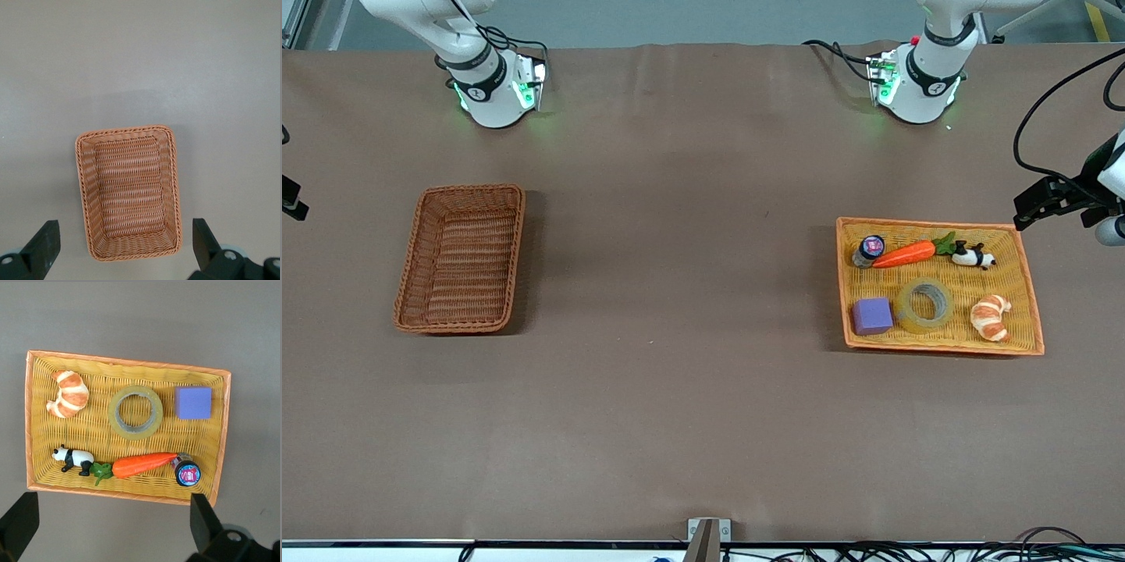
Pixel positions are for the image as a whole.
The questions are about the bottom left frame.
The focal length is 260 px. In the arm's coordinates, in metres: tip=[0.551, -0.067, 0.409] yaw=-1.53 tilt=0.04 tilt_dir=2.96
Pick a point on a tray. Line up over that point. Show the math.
Tray: at (116, 493)
Spot straight below the gripper: (127, 416)
Offset right in the picture ≈ -0.026 m
Offset up in the picture ≈ -0.153 m
Picture right, in the arm's axes = (cos(yaw), sin(yaw)) = (cos(-1.53), sin(-1.53)) = (0.041, -0.999)
Picture up, in the arm's axes = (-sin(yaw), cos(yaw)) = (0.999, 0.041)
Move = offset right × picture right + offset up × picture up = -0.026 × (0.041, -0.999) + (-0.153) × (0.999, 0.041) = (-0.154, 0.020) m
New position = tip + move = (0.551, -0.067) + (-0.154, 0.020) = (0.397, -0.047) m
Length of the move = √((-0.154)² + 0.020²) = 0.155 m
Lined up before the move (within 0.02 m)? 0.155 ≥ 0.02, so no
